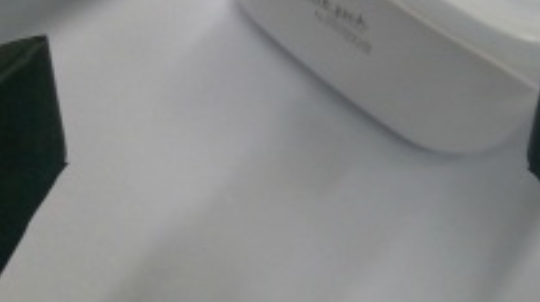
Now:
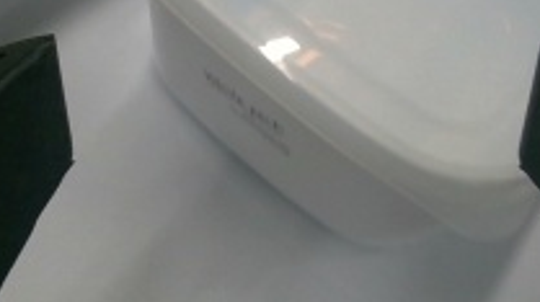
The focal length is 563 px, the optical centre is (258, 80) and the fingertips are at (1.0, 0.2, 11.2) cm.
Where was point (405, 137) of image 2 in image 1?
[492, 11]
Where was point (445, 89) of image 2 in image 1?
out of view
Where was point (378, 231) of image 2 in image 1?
[454, 137]
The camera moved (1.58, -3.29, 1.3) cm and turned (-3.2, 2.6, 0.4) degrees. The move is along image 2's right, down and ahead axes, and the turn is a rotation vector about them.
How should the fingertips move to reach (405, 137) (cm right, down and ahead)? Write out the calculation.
Same point in image 1: (492, 11)
Lens distortion: small
Without the rotation = (492, 11) rotated by (3.2, -2.6, -0.4) degrees = (464, -21)
Shift in y = -21 - 137 = -158 px
Pixels from centre = -21 - 80 = -101 px
Depth = (focal length · move down - pixels from centre · move ahead) / shift = (563 · (-3.29) - (-101) · 1.3) / (-158) = (-1852.27 - (-131.3)) / (-158) = -1720.97 / (-158) = 10.9 cm
Right of the camera = (x - centre x) · depth / focal length = (405 - 258) · 10.9 / 563 = 2.8 cm
Down from the camera = (y - centre y) · depth / focal length = (137 - 80) · 10.9 / 563 = 1.1 cm
From the fingertips = (right, down, depth) - fingertips = (2.8, 1.1, 10.9) - (1.0, 0.2, 11.2) = (1.8, 0.9, -0.3) cm
If I closed now, would that point be between the fingertips? yes
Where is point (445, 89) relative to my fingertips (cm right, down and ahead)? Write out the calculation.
Same point in image 1: out of view, so can't triangulate
Depth by eye ≈ 11.7 cm
Right of the camera = (x - centre x) · depth / focal length = (445 - 258) · 11.7 / 563 = 3.9 cm
Down from the camera = (y - centre y) · depth / focal length = (89 - 80) · 11.7 / 563 = 0.2 cm
From the fingertips = (right, down, depth) - fingertips = (3.9, 0.2, 11.7) - (1.0, 0.2, 11.2) = (2.9, 0.0, 0.5) cm
If I closed now, would that point be between the fingertips? maybe
